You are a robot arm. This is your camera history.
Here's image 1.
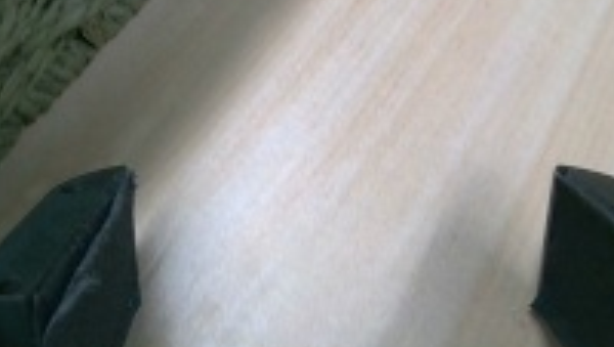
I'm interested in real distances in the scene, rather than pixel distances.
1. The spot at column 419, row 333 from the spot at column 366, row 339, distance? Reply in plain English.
Taking depth into account, the spot at column 419, row 333 and the spot at column 366, row 339 are 0.8 centimeters apart.
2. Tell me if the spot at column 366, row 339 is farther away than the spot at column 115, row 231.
Yes
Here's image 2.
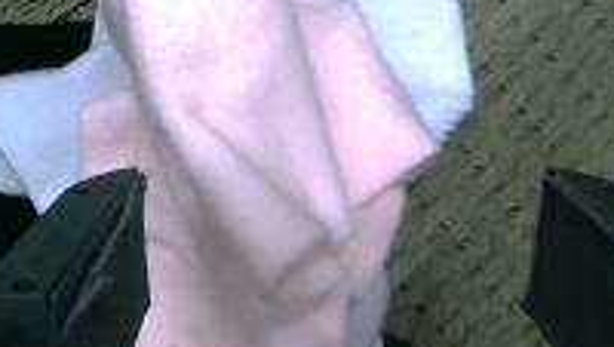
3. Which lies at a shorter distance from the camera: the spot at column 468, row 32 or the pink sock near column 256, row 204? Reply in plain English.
When the spot at column 468, row 32 and the pink sock near column 256, row 204 are compared by distance to the camera, the closer is the pink sock near column 256, row 204.
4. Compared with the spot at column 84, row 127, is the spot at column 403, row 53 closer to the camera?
No
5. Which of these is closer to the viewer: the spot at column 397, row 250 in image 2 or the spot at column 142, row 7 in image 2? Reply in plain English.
Between the spot at column 142, row 7 in image 2 and the spot at column 397, row 250 in image 2, the nearer to the camera turns out to be the spot at column 142, row 7 in image 2.
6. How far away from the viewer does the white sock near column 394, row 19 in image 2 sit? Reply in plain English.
The white sock near column 394, row 19 in image 2 is at a depth of 22.9 centimeters.
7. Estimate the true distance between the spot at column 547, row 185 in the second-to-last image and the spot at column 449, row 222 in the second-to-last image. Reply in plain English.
distance from the spot at column 547, row 185 in the second-to-last image to the spot at column 449, row 222 in the second-to-last image is roughly 2.0 centimeters
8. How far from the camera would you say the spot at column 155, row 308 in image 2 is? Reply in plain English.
The distance between the lens and the spot at column 155, row 308 in image 2 is 16.4 centimeters.
